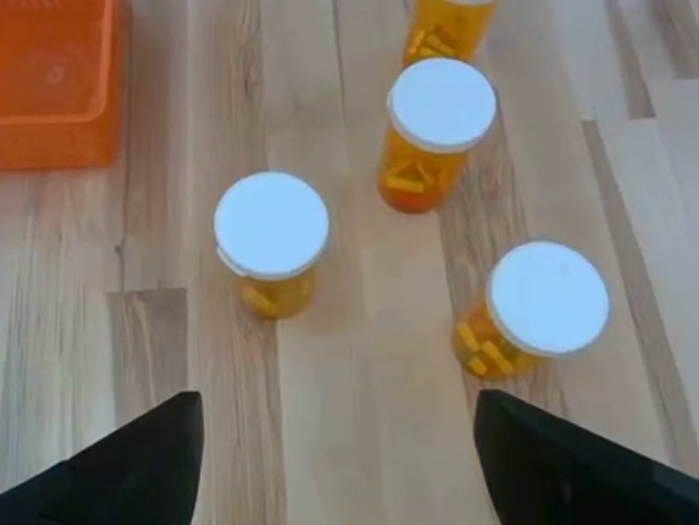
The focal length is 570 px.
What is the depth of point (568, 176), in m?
0.307
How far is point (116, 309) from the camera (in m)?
0.280
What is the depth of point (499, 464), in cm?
9.6
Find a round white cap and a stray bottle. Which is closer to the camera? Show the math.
Round white cap: at (548, 297), depth: about 21.4 cm
Stray bottle: at (439, 99), depth: about 24.2 cm
Compare the depths: 21.4 < 24.2
Closer to the camera: round white cap
